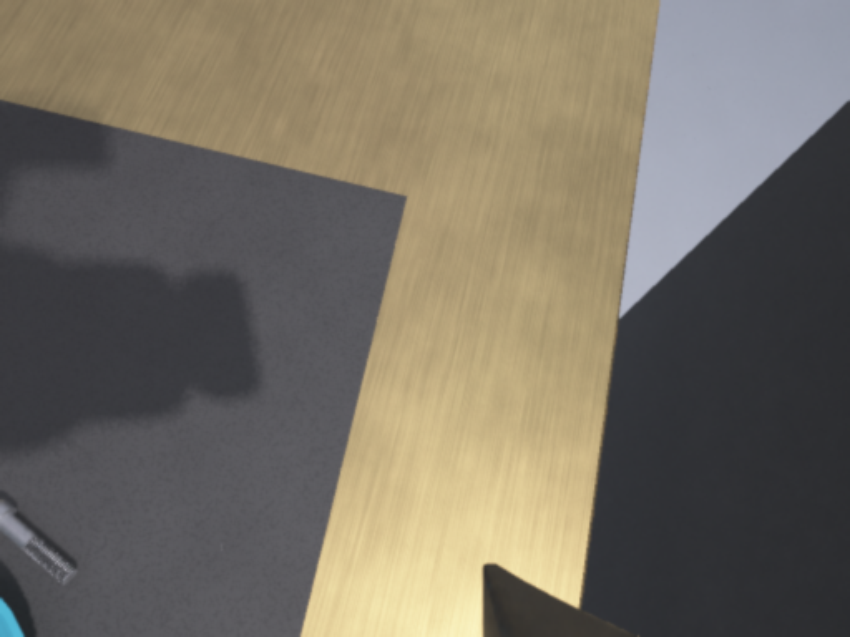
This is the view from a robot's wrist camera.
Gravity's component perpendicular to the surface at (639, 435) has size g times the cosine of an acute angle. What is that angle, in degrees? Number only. 90
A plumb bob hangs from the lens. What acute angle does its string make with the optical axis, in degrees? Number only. 23
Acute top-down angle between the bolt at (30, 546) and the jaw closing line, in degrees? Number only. 38
